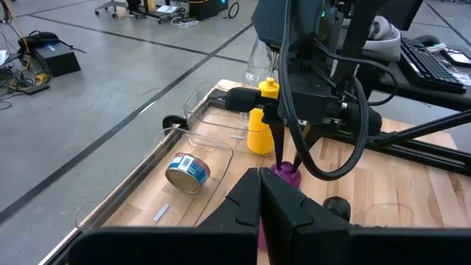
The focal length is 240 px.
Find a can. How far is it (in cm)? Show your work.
Location: (187, 172)
Endpoints: (171, 162), (203, 183)
Apparent size = sqrt((203 - 171)**2 + (183 - 162)**2) = 38 px
Physical size ~ 7.5 cm
Depth = focal length * physical size / apparent size = 240 * 7.5 / 38 = 47.4 cm
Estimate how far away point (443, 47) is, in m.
1.063
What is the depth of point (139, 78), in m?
2.663
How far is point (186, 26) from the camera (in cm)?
408.8
